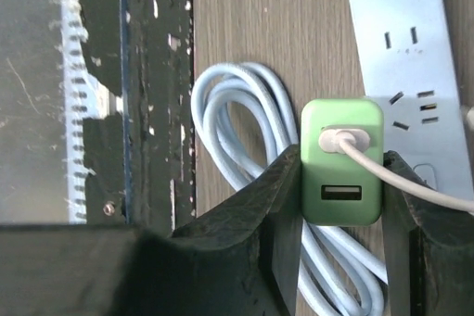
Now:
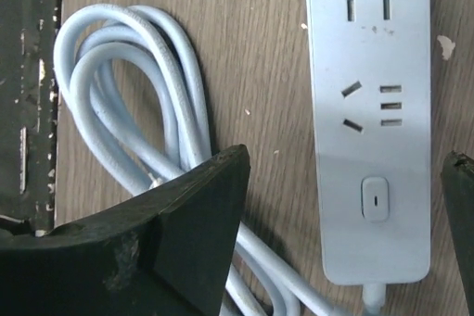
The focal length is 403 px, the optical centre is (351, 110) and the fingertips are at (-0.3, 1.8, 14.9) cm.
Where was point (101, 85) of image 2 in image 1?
[222, 123]
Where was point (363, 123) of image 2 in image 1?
[408, 123]
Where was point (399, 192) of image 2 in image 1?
[444, 175]
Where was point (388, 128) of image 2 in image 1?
[428, 125]
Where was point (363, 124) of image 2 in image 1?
[408, 124]
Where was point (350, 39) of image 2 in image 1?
[390, 61]
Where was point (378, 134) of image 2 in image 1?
[421, 130]
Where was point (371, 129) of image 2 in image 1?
[415, 127]
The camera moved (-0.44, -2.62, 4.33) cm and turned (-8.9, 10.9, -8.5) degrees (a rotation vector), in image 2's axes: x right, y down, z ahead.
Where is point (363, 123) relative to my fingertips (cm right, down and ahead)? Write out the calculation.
In image 1: (408, 123)
Lens distortion: small
Corrected for the turn = (408, 123) rotated by (8.9, -10.9, 8.5) degrees = (333, 63)
Disparity in y = 63 − 123 = -60 px
Pixels from centre = 63 − 110 = -47 px
Depth = (focal length × move down − pixels from centre × move ahead) ÷ disparity = (403 × (-2.62) − (-47) × 4.33) ÷ (-60) = (-1055.86 − (-203.51)) ÷ (-60) = -852.35 ÷ (-60) = 14.2 cm
Right of the camera = (x − centre x) × depth ÷ focal length = (363 − 351) × 14.2 ÷ 403 = 0.4 cm
Down from the camera = (y − centre y) × depth ÷ focal length = (123 − 110) × 14.2 ÷ 403 = 0.5 cm
Offset = (right, down, depth) − fingertips = (0.4, 0.5, 14.2) − (-0.3, 1.8, 14.9) = (0.7, -1.3, -0.7) cm
Would closing now pinch that exact spot? maybe
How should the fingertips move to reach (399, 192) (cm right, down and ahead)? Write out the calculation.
In image 1: (444, 175)
Lens distortion: small
Corrected for the turn = (444, 175) rotated by (8.9, -10.9, 8.5) degrees = (360, 118)
Disparity in y = 118 − 192 = -74 px
Pixels from centre = 118 − 110 = 8 px
Depth = (focal length × move down − pixels from centre × move ahead) ÷ disparity = (403 × (-2.62) − 8 × 4.33) ÷ (-74) = (-1055.86 − 34.64) ÷ (-74) = -1090.5 ÷ (-74) = 14.7 cm
Right of the camera = (x − centre x) × depth ÷ focal length = (399 − 351) × 14.7 ÷ 403 = 1.8 cm
Down from the camera = (y − centre y) × depth ÷ focal length = (192 − 110) × 14.7 ÷ 403 = 3.0 cm
Offset = (right, down, depth) − fingertips = (1.8, 3.0, 14.7) − (-0.3, 1.8, 14.9) = (2.1, 1.2, -0.2) cm
Would closing now pinch that exact spot? maybe
